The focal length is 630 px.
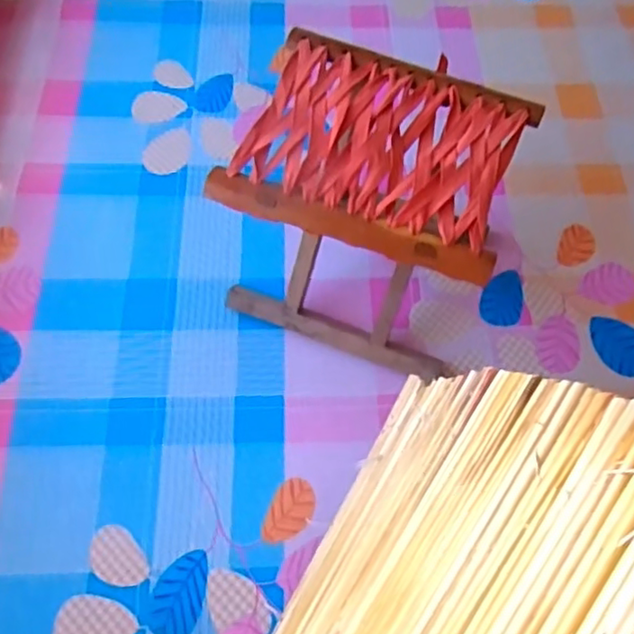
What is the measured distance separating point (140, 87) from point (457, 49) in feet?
1.63

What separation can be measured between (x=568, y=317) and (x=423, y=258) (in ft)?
1.10

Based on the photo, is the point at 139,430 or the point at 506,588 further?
the point at 139,430

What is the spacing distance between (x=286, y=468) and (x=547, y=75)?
2.394ft

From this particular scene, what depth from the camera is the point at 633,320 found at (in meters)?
0.82

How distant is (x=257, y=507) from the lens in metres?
0.71

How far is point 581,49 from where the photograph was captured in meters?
1.02

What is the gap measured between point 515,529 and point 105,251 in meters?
0.67

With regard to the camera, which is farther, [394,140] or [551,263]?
[551,263]

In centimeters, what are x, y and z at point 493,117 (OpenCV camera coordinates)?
(17.8, -20.2, 63.9)

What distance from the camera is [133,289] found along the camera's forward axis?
32.23 inches

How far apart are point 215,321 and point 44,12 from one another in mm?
609

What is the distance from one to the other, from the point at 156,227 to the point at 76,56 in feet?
1.11

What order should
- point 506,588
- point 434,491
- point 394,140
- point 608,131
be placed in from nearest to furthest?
1. point 506,588
2. point 434,491
3. point 394,140
4. point 608,131

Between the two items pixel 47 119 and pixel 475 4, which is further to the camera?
pixel 475 4

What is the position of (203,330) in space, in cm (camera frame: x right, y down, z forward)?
(-14.3, 1.6, 79.5)

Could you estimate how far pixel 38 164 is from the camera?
862 millimetres

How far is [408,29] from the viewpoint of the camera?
1.02 m

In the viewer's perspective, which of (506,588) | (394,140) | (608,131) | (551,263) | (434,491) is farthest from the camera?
(608,131)

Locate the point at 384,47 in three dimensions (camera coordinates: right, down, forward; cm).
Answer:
(10.9, -43.1, 100.7)

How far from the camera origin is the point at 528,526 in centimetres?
29.8

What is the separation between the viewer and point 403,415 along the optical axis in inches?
23.78

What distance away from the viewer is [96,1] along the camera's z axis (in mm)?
1019
